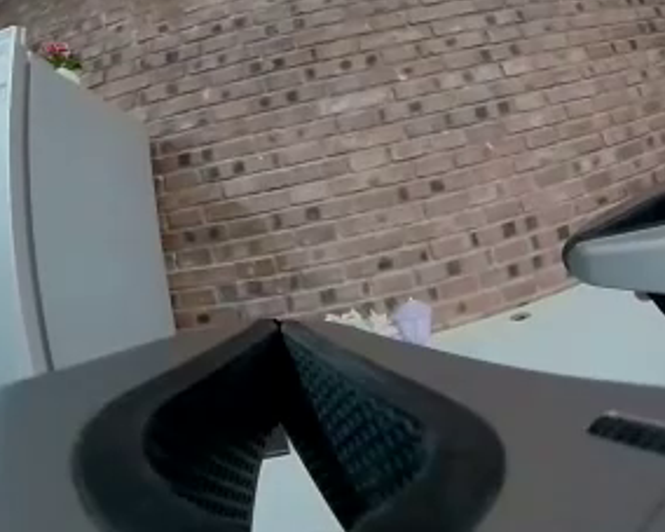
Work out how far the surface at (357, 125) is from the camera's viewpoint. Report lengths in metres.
0.97
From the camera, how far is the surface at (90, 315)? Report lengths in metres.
0.59
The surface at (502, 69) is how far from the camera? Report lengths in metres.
0.96
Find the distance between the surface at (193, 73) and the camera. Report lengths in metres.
0.94
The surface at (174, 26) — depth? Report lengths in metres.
0.91
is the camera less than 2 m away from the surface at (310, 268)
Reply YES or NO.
YES.
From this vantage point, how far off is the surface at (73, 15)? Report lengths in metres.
0.89
